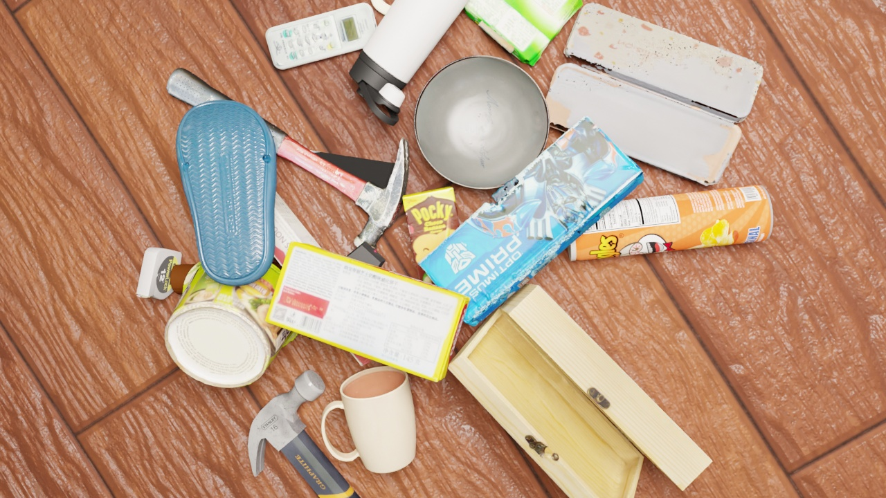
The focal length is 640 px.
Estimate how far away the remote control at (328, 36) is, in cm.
76.1
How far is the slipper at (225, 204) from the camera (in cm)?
69.3
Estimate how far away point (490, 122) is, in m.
0.701
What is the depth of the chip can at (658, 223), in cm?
70.8
